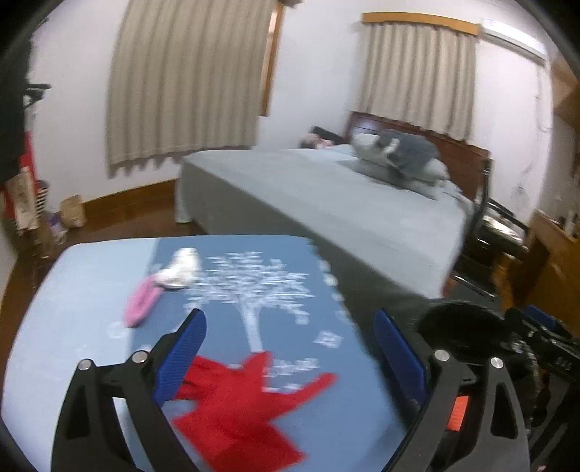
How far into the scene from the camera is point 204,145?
6.093ft

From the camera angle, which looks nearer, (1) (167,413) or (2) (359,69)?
(1) (167,413)

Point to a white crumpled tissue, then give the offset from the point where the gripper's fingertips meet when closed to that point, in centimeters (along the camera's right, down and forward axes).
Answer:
(181, 271), offset (-16.6, 0.1, 17.9)

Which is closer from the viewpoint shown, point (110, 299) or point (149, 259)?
point (110, 299)

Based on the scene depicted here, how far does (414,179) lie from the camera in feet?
4.272

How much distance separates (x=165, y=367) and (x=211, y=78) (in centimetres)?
225.3

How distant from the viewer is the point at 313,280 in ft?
1.263

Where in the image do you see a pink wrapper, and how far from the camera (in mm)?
(139, 303), 242 mm

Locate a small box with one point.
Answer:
(72, 214)

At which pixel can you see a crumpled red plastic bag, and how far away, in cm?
[239,407], 16.4 cm

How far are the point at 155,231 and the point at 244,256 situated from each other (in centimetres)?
134.3

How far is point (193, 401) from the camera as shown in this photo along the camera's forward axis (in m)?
0.180

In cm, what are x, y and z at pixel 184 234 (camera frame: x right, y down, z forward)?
(-73.1, -9.5, 141.8)

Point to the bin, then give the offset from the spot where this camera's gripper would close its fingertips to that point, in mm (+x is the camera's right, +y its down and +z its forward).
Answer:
[460, 327], offset (355, 130, 208)

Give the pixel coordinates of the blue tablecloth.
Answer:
(90, 291)

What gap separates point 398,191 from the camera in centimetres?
126.5

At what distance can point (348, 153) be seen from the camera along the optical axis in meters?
2.162

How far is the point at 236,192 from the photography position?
3.251 ft

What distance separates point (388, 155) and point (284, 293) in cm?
135.2

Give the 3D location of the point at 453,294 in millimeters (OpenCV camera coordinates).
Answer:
(1076, 309, 1152)

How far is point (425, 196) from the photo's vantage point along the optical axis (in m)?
1.286

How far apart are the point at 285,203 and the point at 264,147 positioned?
6.312ft

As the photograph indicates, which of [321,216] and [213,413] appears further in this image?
[321,216]
